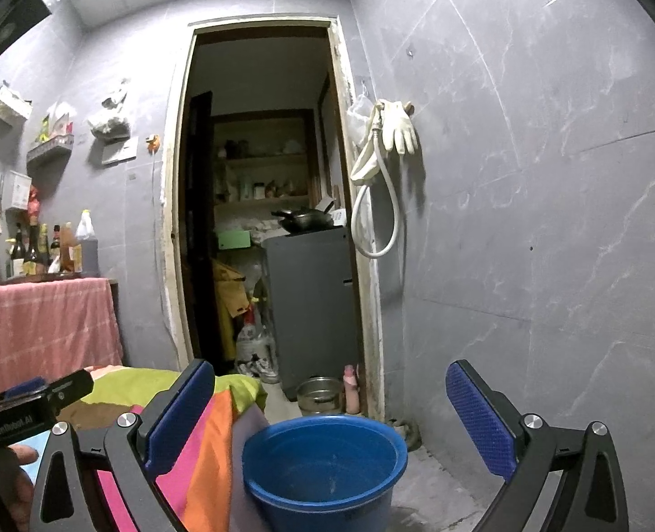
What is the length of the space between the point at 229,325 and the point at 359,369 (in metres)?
1.026

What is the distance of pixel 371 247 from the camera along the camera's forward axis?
3.220ft

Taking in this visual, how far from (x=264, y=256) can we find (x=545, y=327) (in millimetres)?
1215

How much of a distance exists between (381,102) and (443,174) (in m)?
0.347

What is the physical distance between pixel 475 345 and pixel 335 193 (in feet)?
4.905

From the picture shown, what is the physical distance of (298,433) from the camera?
46.2cm

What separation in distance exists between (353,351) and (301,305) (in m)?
0.356

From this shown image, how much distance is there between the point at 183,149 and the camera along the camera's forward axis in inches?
37.78

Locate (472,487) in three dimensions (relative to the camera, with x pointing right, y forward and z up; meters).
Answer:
(0.423, 0.524, -0.631)

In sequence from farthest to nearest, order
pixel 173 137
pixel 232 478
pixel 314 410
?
1. pixel 314 410
2. pixel 173 137
3. pixel 232 478

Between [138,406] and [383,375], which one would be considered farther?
[383,375]

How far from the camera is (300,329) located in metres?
1.293

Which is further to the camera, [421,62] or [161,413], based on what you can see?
[421,62]

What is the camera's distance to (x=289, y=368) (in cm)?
127.7

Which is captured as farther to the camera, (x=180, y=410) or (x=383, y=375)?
(x=383, y=375)

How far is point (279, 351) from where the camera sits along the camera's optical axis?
126.7 centimetres

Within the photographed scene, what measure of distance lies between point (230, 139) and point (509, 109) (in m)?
2.213

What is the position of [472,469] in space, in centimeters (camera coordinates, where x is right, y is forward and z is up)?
(41.3, 54.5, -56.4)

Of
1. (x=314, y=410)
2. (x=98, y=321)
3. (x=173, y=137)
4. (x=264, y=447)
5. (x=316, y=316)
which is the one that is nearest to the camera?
(x=264, y=447)

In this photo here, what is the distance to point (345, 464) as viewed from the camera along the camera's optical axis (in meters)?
0.454

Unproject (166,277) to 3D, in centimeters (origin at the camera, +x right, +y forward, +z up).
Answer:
(-55.7, 85.1, -3.4)

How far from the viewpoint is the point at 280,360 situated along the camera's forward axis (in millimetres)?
1268

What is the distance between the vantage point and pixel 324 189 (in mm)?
2116
